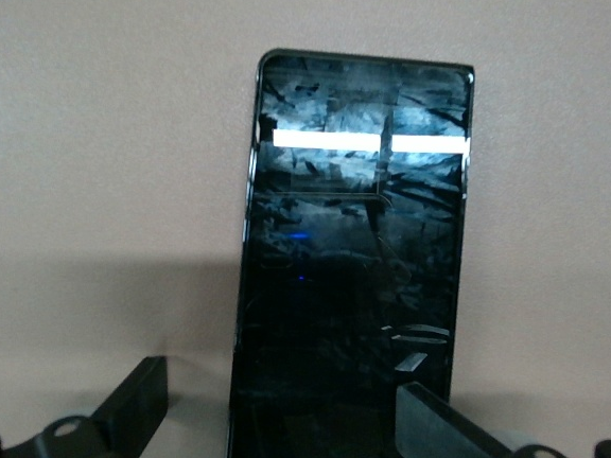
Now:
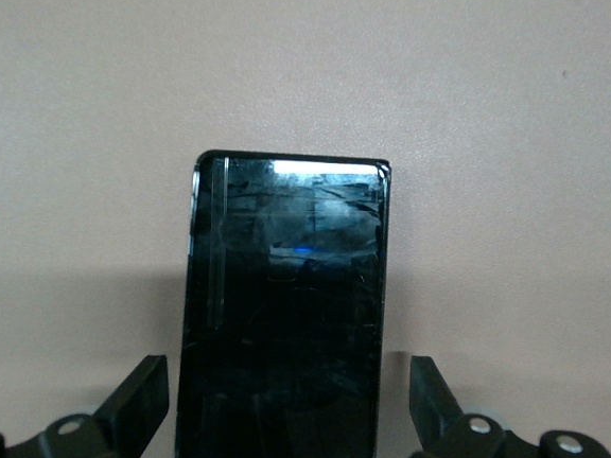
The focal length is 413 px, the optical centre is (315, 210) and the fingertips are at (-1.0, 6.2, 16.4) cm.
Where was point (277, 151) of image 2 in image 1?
[352, 52]
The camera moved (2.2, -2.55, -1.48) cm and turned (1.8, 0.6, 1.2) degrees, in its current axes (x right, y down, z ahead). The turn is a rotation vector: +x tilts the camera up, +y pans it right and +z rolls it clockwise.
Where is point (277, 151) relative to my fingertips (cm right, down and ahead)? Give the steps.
Match in image 1: (352, 52)
Lens distortion: small
With the camera's turn undone = (352, 52) rotated by (-1.8, -0.6, -1.2) degrees = (344, 66)
Shift in y = 66 − 151 = -85 px
Pixels from centre = 66 − 210 = -144 px
Depth = (focal length × move down − pixels from centre × move ahead) ÷ shift = (413 × (-2.55) − (-144) × (-1.48)) ÷ (-85) = (-1053.15 − 213.12) ÷ (-85) = -1266.27 ÷ (-85) = 14.9 cm
Right of the camera = (x − centre x) × depth ÷ focal length = (277 − 315) × 14.9 ÷ 413 = -1.4 cm
Down from the camera = (y − centre y) × depth ÷ focal length = (151 − 210) × 14.9 ÷ 413 = -2.1 cm
Offset = (right, down, depth) − fingertips = (-1.4, -2.1, 14.9) − (-1.0, 6.2, 16.4) = (-0.4, -8.3, -1.5) cm
Between the fingers? no
